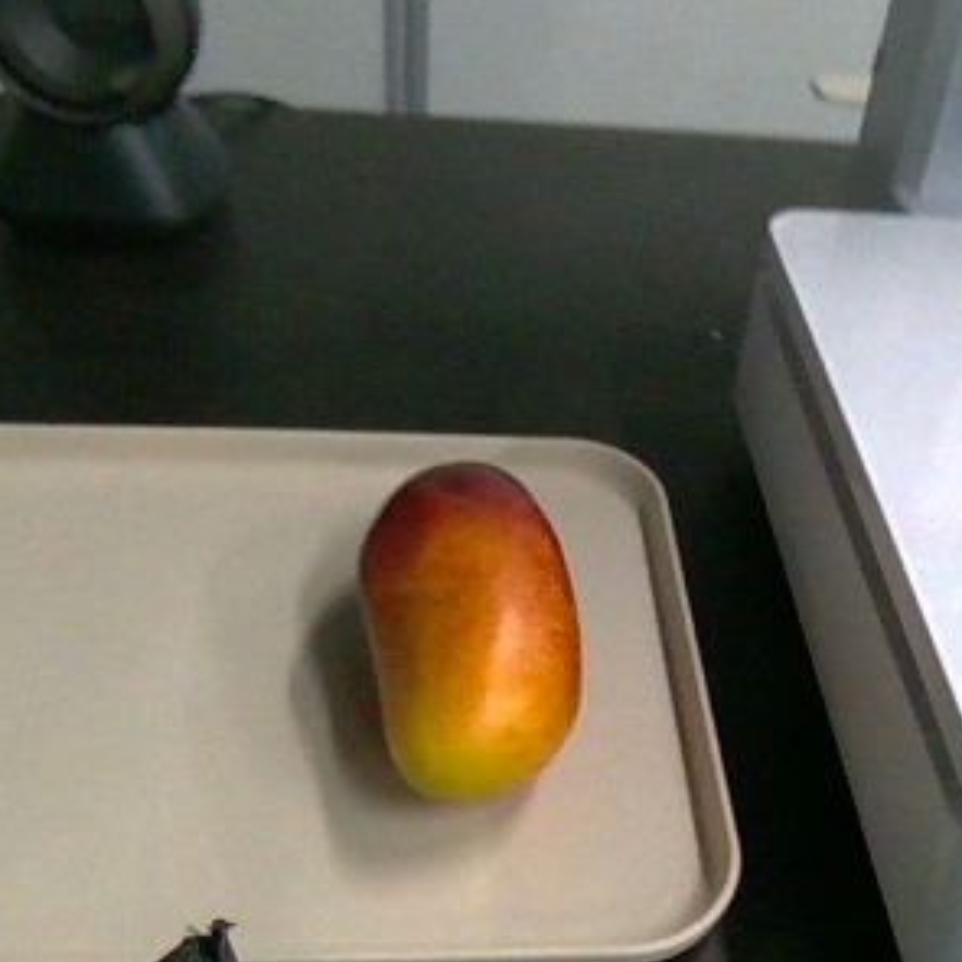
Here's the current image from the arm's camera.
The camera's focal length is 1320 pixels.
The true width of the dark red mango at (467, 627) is 5.7 cm.
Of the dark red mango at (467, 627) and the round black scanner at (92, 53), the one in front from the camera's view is the dark red mango.
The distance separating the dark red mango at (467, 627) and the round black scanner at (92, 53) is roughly 36.1 cm.
